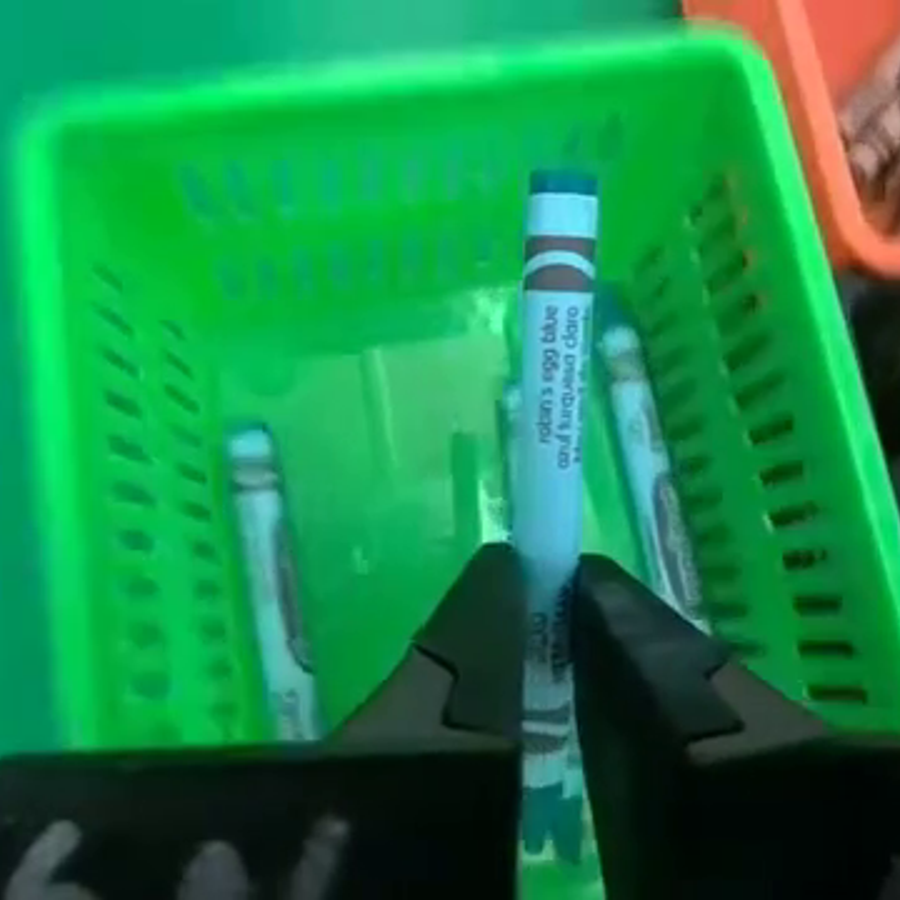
Question: Left/right offset of the green basket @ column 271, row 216 with respect to the end effector?
1. 5.0cm left 2. 5.0cm right
Answer: 1. 5.0cm left

Question: Could you estimate how far the green basket is from the camera?
1. 25.8cm 2. 15.9cm
Answer: 2. 15.9cm

